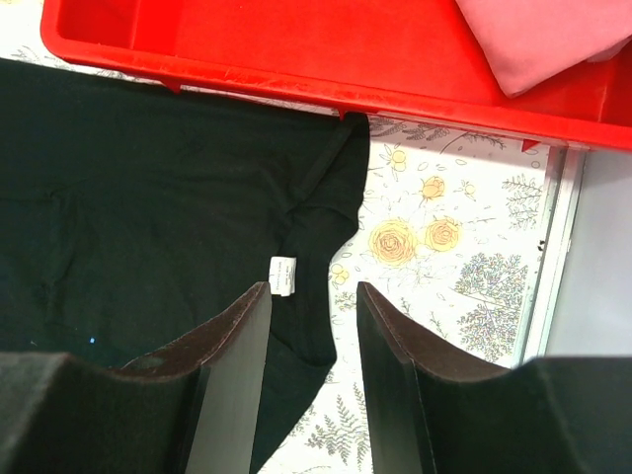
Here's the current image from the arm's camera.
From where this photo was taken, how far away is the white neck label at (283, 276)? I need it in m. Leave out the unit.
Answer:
0.318
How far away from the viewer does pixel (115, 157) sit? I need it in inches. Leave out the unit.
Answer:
13.5
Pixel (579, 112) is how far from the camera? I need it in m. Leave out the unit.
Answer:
0.301
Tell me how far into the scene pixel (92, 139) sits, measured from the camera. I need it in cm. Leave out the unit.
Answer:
34.5
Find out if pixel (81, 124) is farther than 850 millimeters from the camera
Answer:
Nope.
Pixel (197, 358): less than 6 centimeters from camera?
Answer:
Nope.
